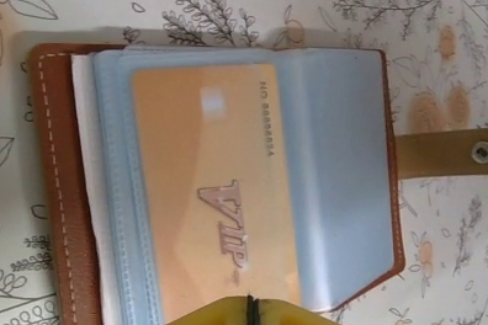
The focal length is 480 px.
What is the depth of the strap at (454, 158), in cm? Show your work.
Actual span ~ 2.0 cm
Edge pixels: (453, 131), (455, 175)
Span in pixels = sqrt((455 - 453)**2 + (175 - 131)**2) = 44 px
Depth = focal length * actual span / span in pixels = 480 * 2.0 / 44 = 21.8 cm
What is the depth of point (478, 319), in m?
0.294
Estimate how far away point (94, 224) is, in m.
0.122
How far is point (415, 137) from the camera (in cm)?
22.5
